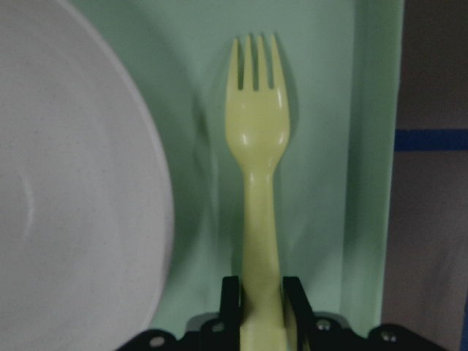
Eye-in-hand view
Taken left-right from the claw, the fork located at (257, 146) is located 3 mm to the left.
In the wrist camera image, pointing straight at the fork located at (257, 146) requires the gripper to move up.
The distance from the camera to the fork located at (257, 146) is 141 mm.
